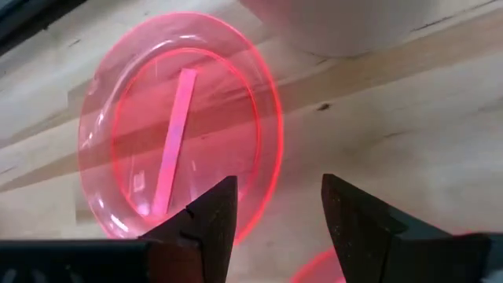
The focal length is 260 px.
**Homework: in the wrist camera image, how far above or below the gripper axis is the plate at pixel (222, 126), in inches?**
0.4 inches up.

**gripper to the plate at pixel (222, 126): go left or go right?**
Left.

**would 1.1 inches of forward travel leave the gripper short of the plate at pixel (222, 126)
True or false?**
True.

